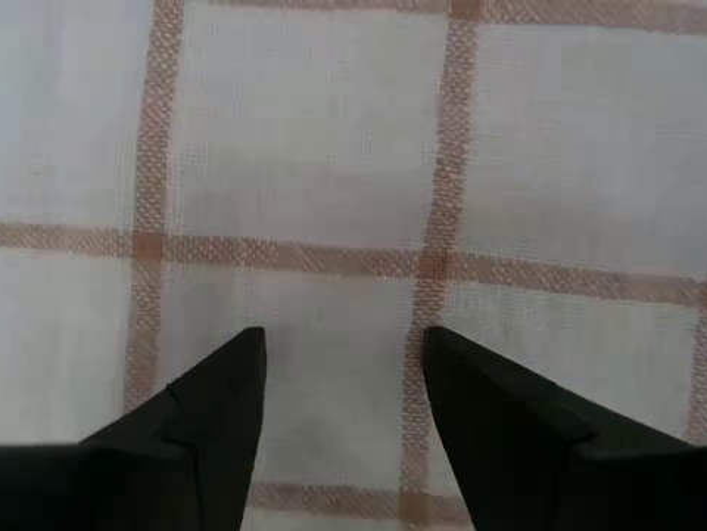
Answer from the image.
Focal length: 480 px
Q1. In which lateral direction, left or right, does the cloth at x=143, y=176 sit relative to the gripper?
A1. left

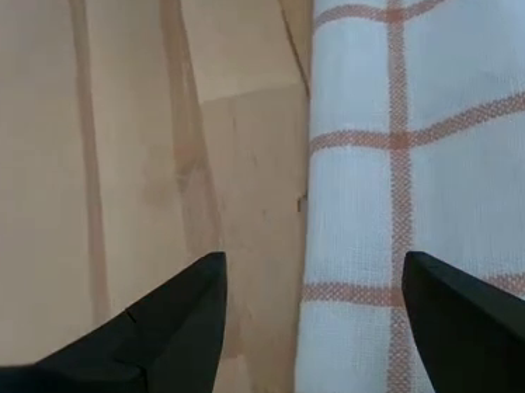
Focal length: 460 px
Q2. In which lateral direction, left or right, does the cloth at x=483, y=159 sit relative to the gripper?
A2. right

